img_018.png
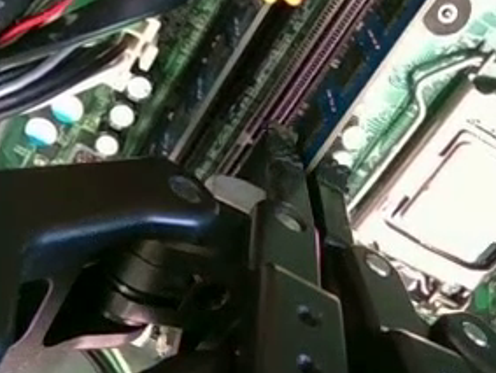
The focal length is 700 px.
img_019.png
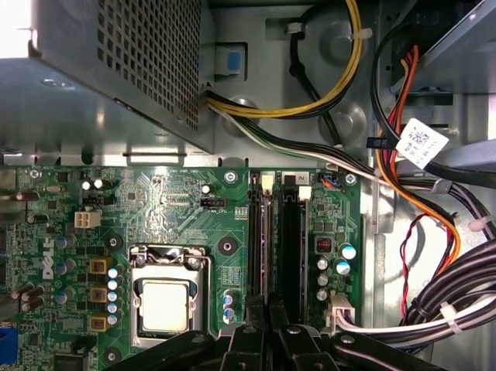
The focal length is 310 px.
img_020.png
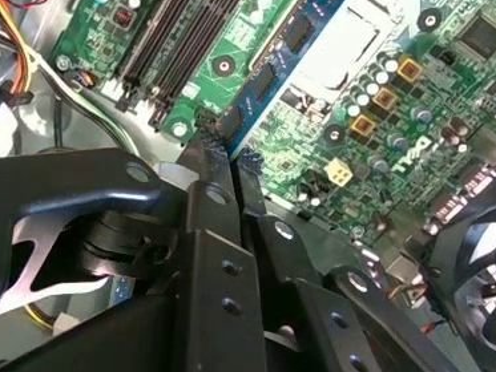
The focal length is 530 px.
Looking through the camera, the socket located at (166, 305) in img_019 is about 18.8 cm away.
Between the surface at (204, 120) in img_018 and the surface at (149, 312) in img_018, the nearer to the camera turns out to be the surface at (149, 312) in img_018.
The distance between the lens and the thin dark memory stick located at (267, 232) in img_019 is 17.5 cm.
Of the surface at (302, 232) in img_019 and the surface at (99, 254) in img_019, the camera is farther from the surface at (99, 254) in img_019.
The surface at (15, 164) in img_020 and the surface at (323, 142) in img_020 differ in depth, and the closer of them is the surface at (15, 164) in img_020.
